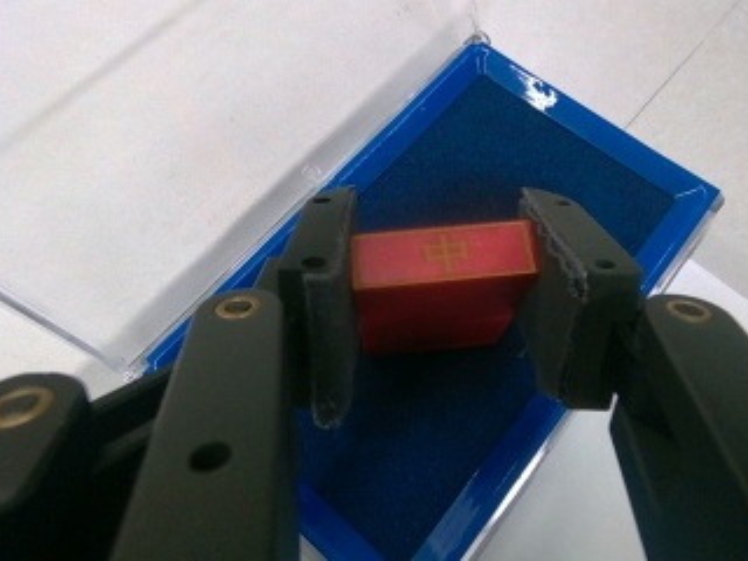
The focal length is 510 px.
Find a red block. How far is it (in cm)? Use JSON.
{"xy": [445, 279], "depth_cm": 9.5}
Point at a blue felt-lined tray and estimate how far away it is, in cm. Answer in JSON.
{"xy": [414, 473], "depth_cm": 11.1}
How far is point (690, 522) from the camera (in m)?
0.060
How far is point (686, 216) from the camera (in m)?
0.133
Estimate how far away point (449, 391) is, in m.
0.118
